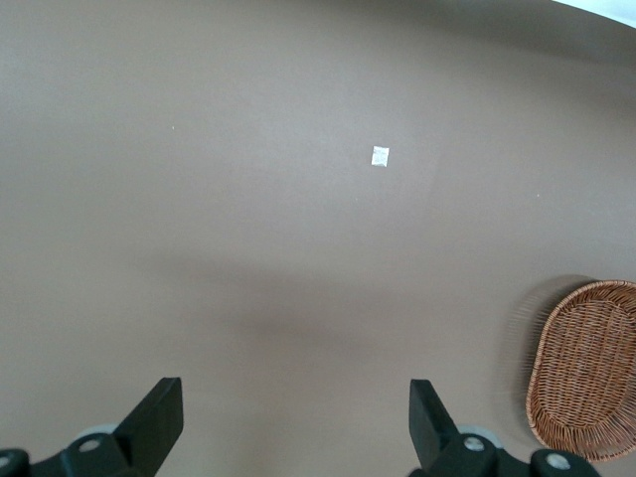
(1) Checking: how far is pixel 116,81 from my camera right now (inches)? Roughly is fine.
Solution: Relative to the camera, pixel 116,81 sits at a depth of 22 inches.
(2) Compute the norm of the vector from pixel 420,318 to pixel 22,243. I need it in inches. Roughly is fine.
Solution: The 3D distance between pixel 420,318 and pixel 22,243 comes to 25 inches.
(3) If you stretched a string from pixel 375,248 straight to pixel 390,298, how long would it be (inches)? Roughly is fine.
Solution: The actual distance between pixel 375,248 and pixel 390,298 is close to 3 inches.
